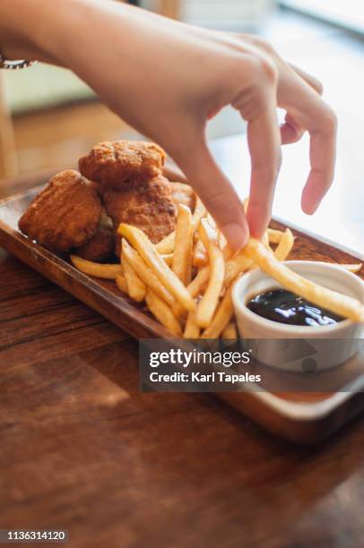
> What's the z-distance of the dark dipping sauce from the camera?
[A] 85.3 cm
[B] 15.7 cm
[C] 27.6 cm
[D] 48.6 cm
[D]
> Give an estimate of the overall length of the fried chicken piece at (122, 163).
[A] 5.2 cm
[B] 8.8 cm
[A]
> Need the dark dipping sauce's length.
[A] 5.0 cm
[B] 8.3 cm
[A]
